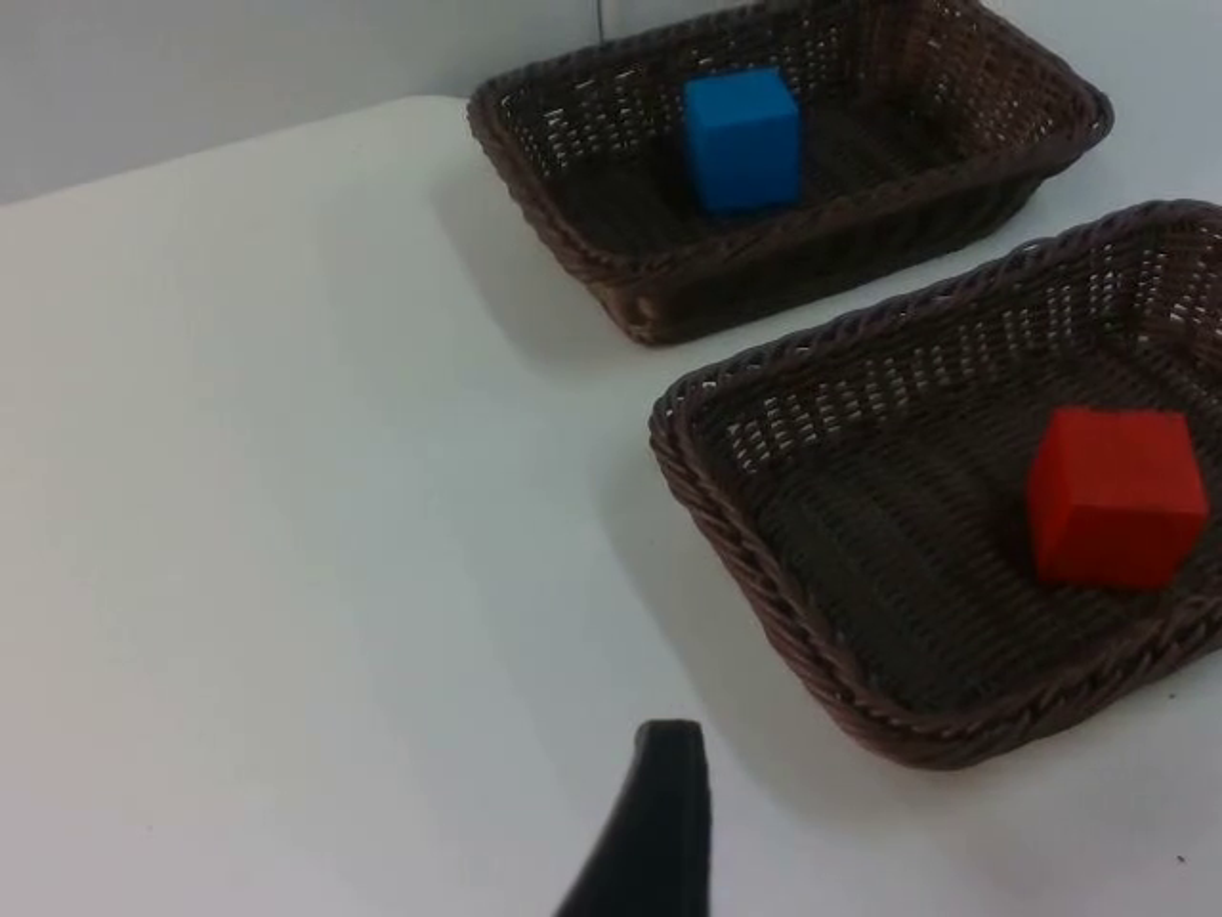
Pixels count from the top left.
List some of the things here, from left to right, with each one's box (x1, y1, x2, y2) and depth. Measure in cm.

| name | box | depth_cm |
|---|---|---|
| brown wicker basket | [470, 0, 1113, 344] | 67.0 |
| brown wicker basket | [651, 203, 1222, 768] | 50.6 |
| blue cube | [684, 67, 802, 214] | 58.6 |
| red cube | [1027, 407, 1209, 590] | 42.8 |

